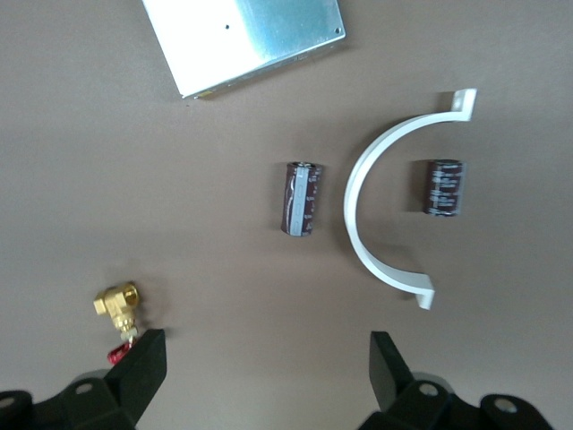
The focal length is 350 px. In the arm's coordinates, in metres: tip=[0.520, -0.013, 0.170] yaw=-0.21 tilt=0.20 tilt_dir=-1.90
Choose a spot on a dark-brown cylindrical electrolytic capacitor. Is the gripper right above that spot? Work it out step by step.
Dark-brown cylindrical electrolytic capacitor: at (303, 175)
Where the gripper would land: (282, 230)
Offset right in the image ≈ 0.019 m
Offset up in the image ≈ 0.058 m
Image right, in the arm's axes = (cos(yaw), sin(yaw)) = (cos(-0.21), sin(-0.21)) = (0.978, -0.208)
Image up, in the arm's axes = (-sin(yaw), cos(yaw)) = (0.208, 0.978)
Move = offset right × image right + offset up × image up = 0.019 × (0.978, -0.208) + 0.058 × (0.208, 0.978) = (0.031, 0.053) m
New position = tip + move = (0.520, -0.013) + (0.031, 0.053) = (0.551, 0.040) m
Length of the move = √(0.031² + 0.053²) = 0.061 m
Lined up (within 0.02 m)? 0.061 ≥ 0.02, so no
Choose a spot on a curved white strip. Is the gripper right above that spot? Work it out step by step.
Curved white strip: at (413, 282)
Where the gripper would land: (282, 230)
Offset right in the image ≈ 0.124 m
Offset up in the image ≈ -0.048 m
Image right, in the arm's axes = (cos(yaw), sin(yaw)) = (cos(-0.21), sin(-0.21)) = (0.978, -0.208)
Image up, in the arm's axes = (-sin(yaw), cos(yaw)) = (0.208, 0.978)
Move = offset right × image right + offset up × image up = 0.124 × (0.978, -0.208) + (-0.048) × (0.208, 0.978) = (0.111, -0.073) m
New position = tip + move = (0.520, -0.013) + (0.111, -0.073) = (0.631, -0.086) m
Length of the move = √(0.111² + (-0.073)²) = 0.133 m
Lined up (within 0.02 m)? 0.133 ≥ 0.02, so no
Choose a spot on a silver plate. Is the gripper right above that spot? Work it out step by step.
Silver plate: at (218, 44)
Where the gripper would land: (282, 230)
Offset right in the image ≈ -0.042 m
Offset up in the image ≈ 0.158 m
Image right, in the arm's axes = (cos(yaw), sin(yaw)) = (cos(-0.21), sin(-0.21)) = (0.978, -0.208)
Image up, in the arm's axes = (-sin(yaw), cos(yaw)) = (0.208, 0.978)
Move = offset right × image right + offset up × image up = -0.042 × (0.978, -0.208) + 0.158 × (0.208, 0.978) = (-0.008, 0.163) m
New position = tip + move = (0.520, -0.013) + (-0.008, 0.163) = (0.512, 0.150) m
Length of the move = √((-0.008)² + 0.163²) = 0.163 m
Lined up (within 0.02 m)? 0.163 ≥ 0.02, so no
